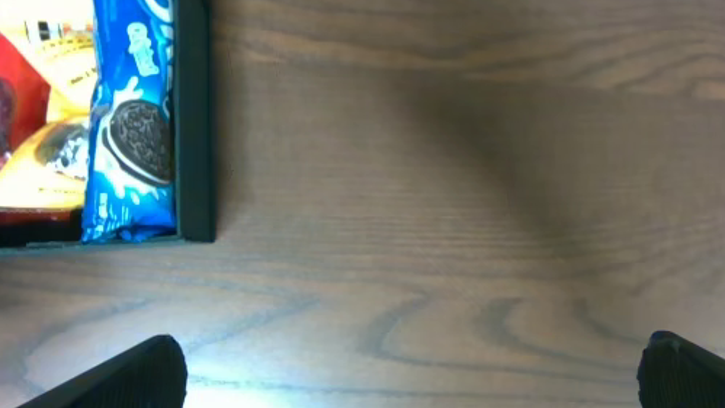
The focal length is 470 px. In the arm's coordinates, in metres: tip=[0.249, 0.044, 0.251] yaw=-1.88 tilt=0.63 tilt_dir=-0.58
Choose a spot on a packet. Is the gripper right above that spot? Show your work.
Packet: pixel (130, 214)
Going straight down, the gripper lands at: (341, 302)
Gap right in the image ≈ -0.114 m
Gap up in the image ≈ 0.049 m
Image right, in the arm's axes = (cos(yaw), sin(yaw)) = (cos(-1.88), sin(-1.88)) = (-0.304, -0.953)
Image up, in the arm's axes = (-sin(yaw), cos(yaw)) = (0.953, -0.304)
Move = gap right × image right + gap up × image up = -0.114 × (-0.304, -0.953) + 0.049 × (0.953, -0.304) = (0.081, 0.094) m
Goal = tip + move = (0.249, 0.044) + (0.081, 0.094) = (0.330, 0.138) m
Length of the move = √(0.081² + 0.094²) = 0.124 m
Lined up (within 0.02 m)? 0.124 ≥ 0.02, so no
